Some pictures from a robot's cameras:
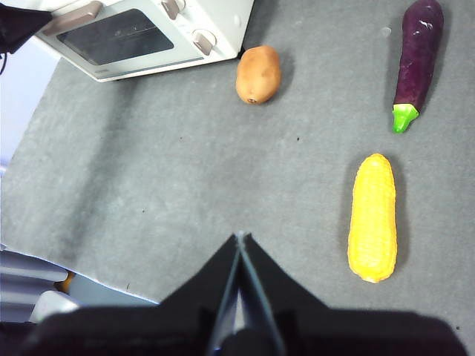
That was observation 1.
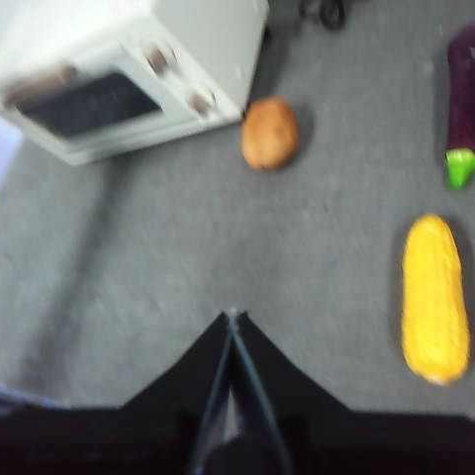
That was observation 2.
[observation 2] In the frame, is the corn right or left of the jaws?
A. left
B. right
B

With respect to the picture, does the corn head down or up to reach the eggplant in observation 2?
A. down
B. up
B

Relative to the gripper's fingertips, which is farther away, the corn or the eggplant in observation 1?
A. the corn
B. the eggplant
B

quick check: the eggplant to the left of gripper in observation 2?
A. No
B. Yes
A

